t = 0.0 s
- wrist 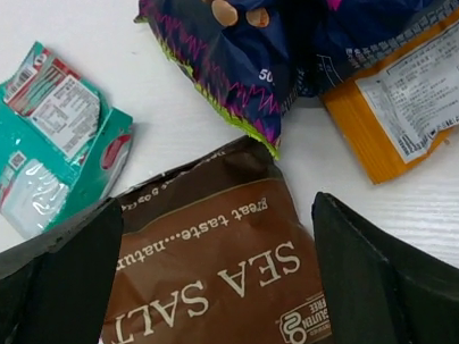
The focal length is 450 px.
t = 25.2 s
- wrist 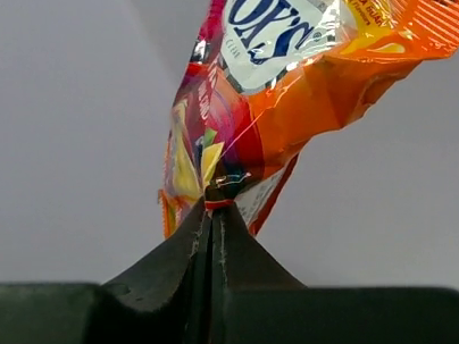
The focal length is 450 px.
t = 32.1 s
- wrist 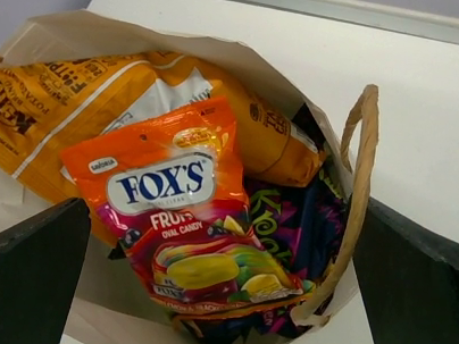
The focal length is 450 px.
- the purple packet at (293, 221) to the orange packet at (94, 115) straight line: 15.7 centimeters
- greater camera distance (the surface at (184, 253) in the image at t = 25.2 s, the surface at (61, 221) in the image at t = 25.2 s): The surface at (61, 221) in the image at t = 25.2 s
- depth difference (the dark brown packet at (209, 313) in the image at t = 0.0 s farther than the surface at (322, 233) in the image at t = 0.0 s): 10.8 centimeters
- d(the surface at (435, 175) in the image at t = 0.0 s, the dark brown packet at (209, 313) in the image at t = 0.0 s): 16.0 centimeters
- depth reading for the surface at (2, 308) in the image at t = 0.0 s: 7.3 centimeters
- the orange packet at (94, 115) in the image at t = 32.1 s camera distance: 30.4 centimeters
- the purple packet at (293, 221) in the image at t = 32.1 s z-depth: 32.4 centimeters
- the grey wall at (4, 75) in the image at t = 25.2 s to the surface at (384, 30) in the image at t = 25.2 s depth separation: 45.3 centimeters
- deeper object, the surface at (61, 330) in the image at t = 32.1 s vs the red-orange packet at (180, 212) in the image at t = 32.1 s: The red-orange packet at (180, 212) in the image at t = 32.1 s
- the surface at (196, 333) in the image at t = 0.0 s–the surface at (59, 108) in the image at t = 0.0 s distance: 21.1 centimeters
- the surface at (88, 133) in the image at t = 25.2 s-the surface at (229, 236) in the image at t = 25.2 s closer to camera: The surface at (229, 236) in the image at t = 25.2 s
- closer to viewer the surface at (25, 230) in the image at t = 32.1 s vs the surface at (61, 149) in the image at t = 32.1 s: The surface at (25, 230) in the image at t = 32.1 s
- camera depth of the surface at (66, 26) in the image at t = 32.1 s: 30.8 centimeters
